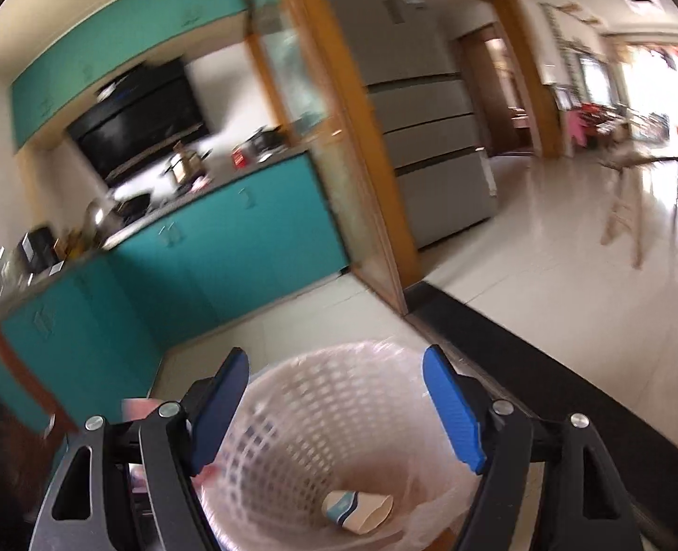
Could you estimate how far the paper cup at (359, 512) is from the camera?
~0.28 meters.
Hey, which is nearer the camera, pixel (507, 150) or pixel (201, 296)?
Pixel (201, 296).
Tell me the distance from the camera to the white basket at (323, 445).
~0.38 meters.
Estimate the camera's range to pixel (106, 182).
~1.43 meters.
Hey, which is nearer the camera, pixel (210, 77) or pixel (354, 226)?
Pixel (354, 226).
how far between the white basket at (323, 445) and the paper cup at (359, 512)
~0.13 meters.
